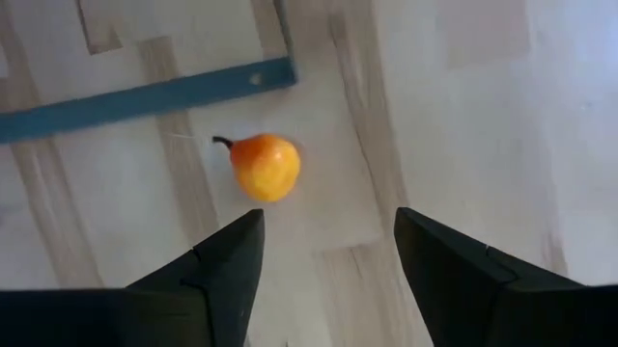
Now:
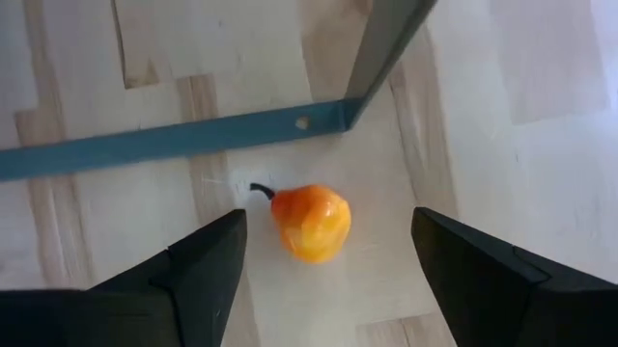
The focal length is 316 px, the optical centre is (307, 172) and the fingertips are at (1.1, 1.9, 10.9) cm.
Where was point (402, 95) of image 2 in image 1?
[344, 46]
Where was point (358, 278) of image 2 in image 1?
[312, 213]
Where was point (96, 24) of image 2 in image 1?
out of view
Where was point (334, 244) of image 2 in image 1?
[285, 183]
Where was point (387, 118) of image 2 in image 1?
[331, 67]
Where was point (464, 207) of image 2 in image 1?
[403, 148]
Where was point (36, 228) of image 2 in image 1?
[24, 185]
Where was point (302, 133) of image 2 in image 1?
[256, 88]
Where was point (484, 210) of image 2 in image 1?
[420, 149]
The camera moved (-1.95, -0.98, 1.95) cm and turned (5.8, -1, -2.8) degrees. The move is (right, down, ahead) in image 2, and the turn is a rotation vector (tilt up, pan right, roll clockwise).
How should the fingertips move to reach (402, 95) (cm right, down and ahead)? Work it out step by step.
Same point in image 1: (344, 46)
Lens distortion: small
Corrected for the turn = (344, 46) rotated by (-5.8, 1, 2.8) degrees = (353, 83)
Disparity in x = 353 − 402 = -49 px
Pixels from centre = 353 − 307 = 46 px
Depth = (focal length × move right − pixels from centre × move ahead) ÷ disparity = (316 × (-1.95) − 46 × 1.95) ÷ (-49) = (-616.2 − 89.7) ÷ (-49) = -705.9 ÷ (-49) = 14.4 cm
Right of the camera = (x − centre x) × depth ÷ focal length = (402 − 307) × 14.4 ÷ 316 = 4.3 cm
Down from the camera = (y − centre y) × depth ÷ focal length = (95 − 172) × 14.4 ÷ 316 = -3.5 cm
From the fingertips = (right, down, depth) − fingertips = (4.3, -3.5, 14.4) − (1.1, 1.9, 10.9) = (3.2, -5.4, 3.5) cm
Between the fingers? no
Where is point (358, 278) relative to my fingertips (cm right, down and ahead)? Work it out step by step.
Same point in image 1: (312, 213)
Lens distortion: small
Corrected for the turn = (312, 213) rotated by (-5.8, 1, 2.8) degrees = (315, 246)
Disparity in x = 315 − 358 = -43 px
Pixels from centre = 315 − 307 = 8 px
Depth = (focal length × move right − pixels from centre × move ahead) ÷ disparity = (316 × (-1.95) − 8 × 1.95) ÷ (-43) = (-616.2 − 15.6) ÷ (-43) = -631.8 ÷ (-43) = 14.7 cm
Right of the camera = (x − centre x) × depth ÷ focal length = (358 − 307) × 14.7 ÷ 316 = 2.4 cm
Down from the camera = (y − centre y) × depth ÷ focal length = (278 − 172) × 14.7 ÷ 316 = 4.9 cm
From the fingertips = (right, down, depth) − fingertips = (2.4, 4.9, 14.7) − (1.1, 1.9, 10.9) = (1.3, 3.0, 3.8) cm
Between the fingers? no
